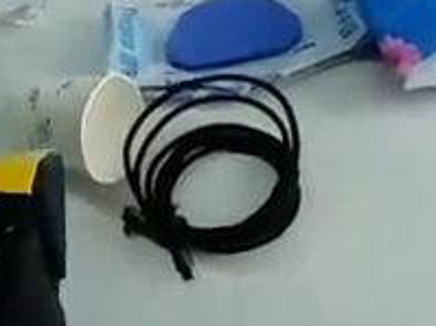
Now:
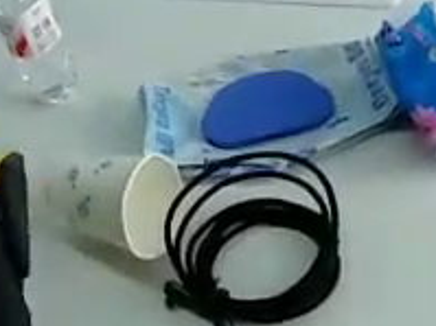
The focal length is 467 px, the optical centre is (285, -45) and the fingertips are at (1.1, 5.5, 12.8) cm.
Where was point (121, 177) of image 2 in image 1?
[81, 97]
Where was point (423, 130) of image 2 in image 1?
[392, 61]
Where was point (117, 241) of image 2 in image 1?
[75, 164]
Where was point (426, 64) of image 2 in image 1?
out of view
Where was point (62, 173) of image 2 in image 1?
[23, 94]
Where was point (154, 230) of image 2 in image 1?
[113, 154]
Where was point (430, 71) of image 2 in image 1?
[401, 1]
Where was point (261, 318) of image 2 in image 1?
[219, 247]
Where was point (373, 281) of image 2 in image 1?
[334, 211]
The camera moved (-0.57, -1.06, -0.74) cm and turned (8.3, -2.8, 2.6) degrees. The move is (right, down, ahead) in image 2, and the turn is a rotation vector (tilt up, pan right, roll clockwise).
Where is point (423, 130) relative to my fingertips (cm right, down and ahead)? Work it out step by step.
Same point in image 1: (392, 61)
Lens distortion: too large to triangulate
Estimated depth ≈ 32.1 cm
Right of the camera ≈ 10.3 cm
Down from the camera ≈ 13.1 cm
Offset = (right, down, depth) − fingertips = (10.3, 13.1, 32.1) − (1.1, 5.5, 12.8) = (9.2, 7.6, 19.3) cm
Would the fingertips close on that exact spot? no
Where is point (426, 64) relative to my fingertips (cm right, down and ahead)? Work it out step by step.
Same point in image 1: out of view, so can't triangulate
Estimated depth ≈ 36.0 cm
Right of the camera ≈ 11.4 cm
Down from the camera ≈ 8.9 cm
Offset = (right, down, depth) − fingertips = (11.4, 8.9, 36.0) − (1.1, 5.5, 12.8) = (10.3, 3.4, 23.2) cm
Would the fingertips close on that exact spot? no
